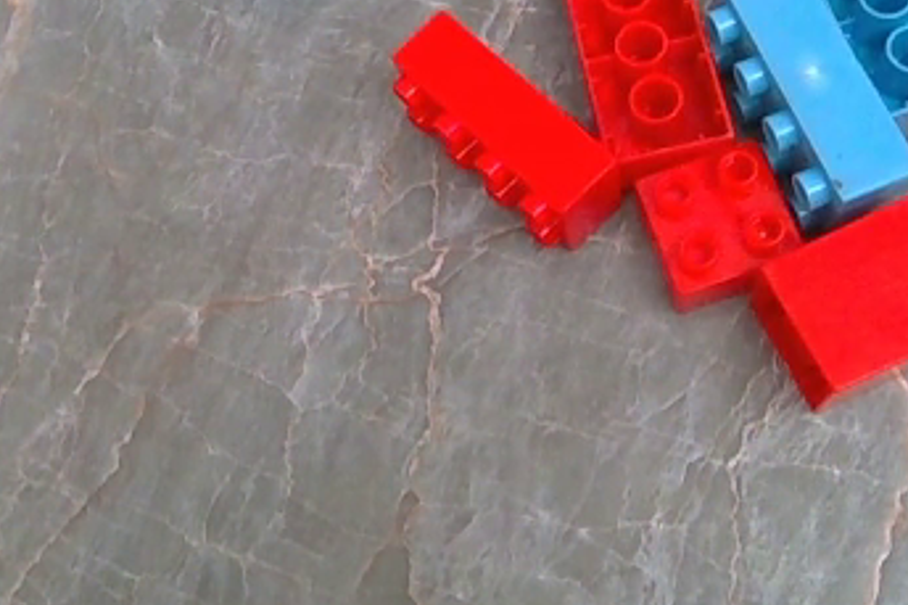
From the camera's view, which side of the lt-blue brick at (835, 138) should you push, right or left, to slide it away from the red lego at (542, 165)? left
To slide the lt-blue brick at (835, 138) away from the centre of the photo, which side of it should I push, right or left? left
